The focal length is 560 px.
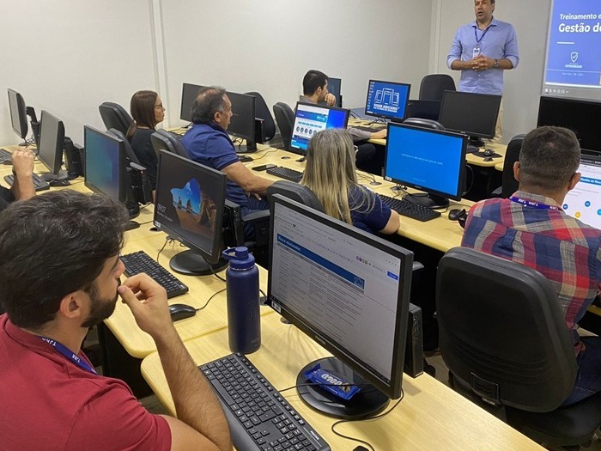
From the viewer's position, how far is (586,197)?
7.84ft

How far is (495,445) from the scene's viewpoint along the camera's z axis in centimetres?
130

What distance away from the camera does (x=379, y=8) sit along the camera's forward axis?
6.82 metres

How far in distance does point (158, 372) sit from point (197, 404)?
0.40 m

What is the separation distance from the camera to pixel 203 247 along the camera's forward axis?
6.91 ft

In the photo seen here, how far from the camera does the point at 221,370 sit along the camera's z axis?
156 centimetres

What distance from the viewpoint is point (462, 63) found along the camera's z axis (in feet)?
18.7

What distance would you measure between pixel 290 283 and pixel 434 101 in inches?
193

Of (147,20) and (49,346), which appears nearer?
(49,346)

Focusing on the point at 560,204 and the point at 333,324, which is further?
the point at 560,204

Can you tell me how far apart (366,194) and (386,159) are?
3.09 feet

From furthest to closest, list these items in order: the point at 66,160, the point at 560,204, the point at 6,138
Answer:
the point at 6,138
the point at 66,160
the point at 560,204

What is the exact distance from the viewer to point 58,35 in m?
4.89

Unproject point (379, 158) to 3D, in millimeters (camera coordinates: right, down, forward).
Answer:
(793, -670, 5614)

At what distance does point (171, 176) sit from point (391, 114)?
3854 millimetres

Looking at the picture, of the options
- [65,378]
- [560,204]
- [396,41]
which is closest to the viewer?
[65,378]

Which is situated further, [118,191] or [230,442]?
[118,191]

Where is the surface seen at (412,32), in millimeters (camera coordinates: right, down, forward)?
(1443, -2490, 7225)

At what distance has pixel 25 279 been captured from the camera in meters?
1.03

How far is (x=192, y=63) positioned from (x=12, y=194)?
2.88 m

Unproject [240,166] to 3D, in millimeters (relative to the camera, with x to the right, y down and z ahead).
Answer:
(-368, -365, 3449)

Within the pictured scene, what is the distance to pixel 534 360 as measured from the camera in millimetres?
1693

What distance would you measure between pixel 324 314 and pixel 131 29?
4.57m
